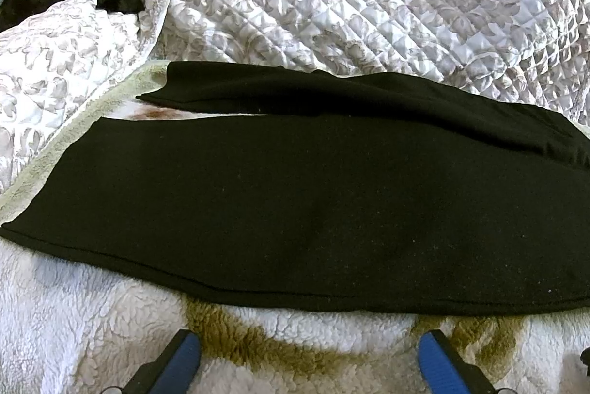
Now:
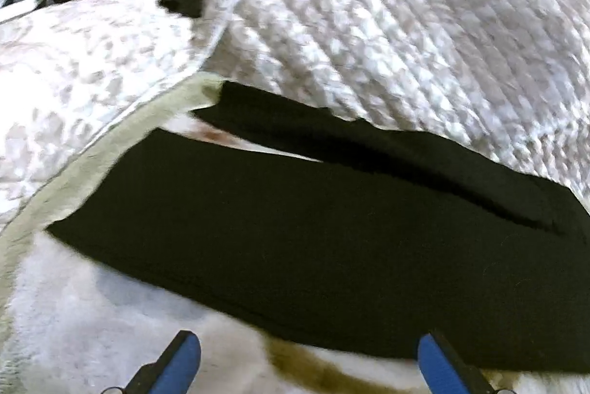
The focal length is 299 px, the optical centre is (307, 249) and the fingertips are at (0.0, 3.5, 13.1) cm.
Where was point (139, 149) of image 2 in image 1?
[83, 141]
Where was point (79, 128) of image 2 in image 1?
[29, 137]
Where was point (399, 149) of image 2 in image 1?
[368, 91]
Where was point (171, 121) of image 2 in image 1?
[117, 109]
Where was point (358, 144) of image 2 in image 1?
[323, 92]
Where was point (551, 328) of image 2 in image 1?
[562, 260]
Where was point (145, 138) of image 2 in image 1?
[89, 130]
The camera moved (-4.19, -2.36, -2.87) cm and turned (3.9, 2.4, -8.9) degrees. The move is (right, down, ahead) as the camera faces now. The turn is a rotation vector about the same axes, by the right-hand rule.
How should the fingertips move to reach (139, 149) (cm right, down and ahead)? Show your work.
Same point in image 1: (83, 141)
Lens distortion: too large to triangulate
Estimated depth ≈ 21.8 cm
Right of the camera ≈ -14.5 cm
Down from the camera ≈ -8.6 cm
From the fingertips = (right, down, depth) - fingertips = (-14.5, -8.6, 21.8) - (0.0, 3.5, 13.1) = (-14.5, -12.1, 8.7) cm
Is that point where the fingertips would close? no
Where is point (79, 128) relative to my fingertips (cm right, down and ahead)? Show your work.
Same point in image 1: (29, 137)
Lens distortion: too large to triangulate
Estimated depth ≈ 20.2 cm
Right of the camera ≈ -21.4 cm
Down from the camera ≈ -11.3 cm
From the fingertips = (right, down, depth) - fingertips = (-21.4, -11.3, 20.2) - (0.0, 3.5, 13.1) = (-21.4, -14.8, 7.1) cm
Is that point where the fingertips would close? no
